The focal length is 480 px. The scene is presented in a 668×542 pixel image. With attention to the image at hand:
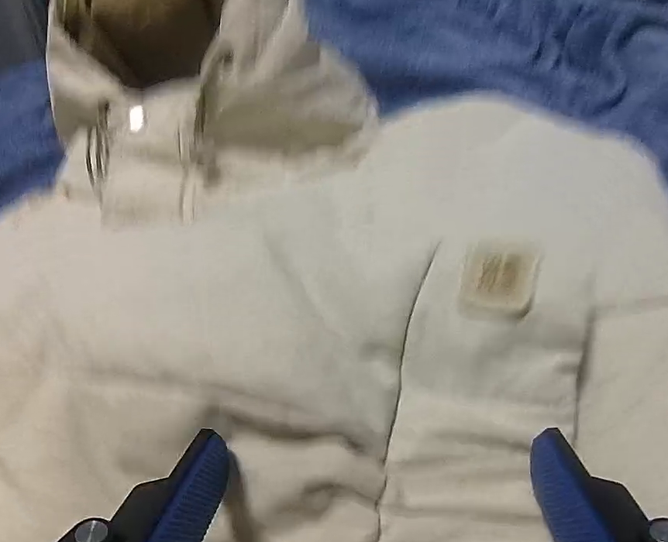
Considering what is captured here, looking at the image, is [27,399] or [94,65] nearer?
[27,399]

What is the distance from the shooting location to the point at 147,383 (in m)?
0.136

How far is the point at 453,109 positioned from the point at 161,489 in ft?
0.860

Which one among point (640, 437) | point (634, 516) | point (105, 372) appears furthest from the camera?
point (105, 372)

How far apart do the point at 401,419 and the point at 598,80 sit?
38.9cm

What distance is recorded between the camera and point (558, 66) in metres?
0.426

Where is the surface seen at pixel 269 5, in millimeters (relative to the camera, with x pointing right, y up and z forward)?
(-43, 165, 262)

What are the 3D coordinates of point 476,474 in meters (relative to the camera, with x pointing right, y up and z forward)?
(0.039, -0.055, 0.118)

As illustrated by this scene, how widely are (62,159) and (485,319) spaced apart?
463mm

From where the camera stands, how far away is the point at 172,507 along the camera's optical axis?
0.085 metres

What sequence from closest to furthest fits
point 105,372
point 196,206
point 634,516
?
point 634,516 → point 105,372 → point 196,206

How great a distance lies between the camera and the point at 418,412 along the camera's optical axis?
132 mm

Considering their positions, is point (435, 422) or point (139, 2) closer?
point (435, 422)

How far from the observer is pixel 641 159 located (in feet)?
0.687

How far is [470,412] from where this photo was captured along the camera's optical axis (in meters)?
0.127

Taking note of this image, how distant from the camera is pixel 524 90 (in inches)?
13.36

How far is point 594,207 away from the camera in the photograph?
0.181 meters

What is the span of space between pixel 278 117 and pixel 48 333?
179 millimetres

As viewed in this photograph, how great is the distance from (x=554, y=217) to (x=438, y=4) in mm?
462

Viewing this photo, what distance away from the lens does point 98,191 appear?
0.979 ft

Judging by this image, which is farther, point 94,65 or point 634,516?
point 94,65

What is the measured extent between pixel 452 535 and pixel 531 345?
0.195 ft

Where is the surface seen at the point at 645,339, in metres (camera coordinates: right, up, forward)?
(0.104, -0.021, 0.134)
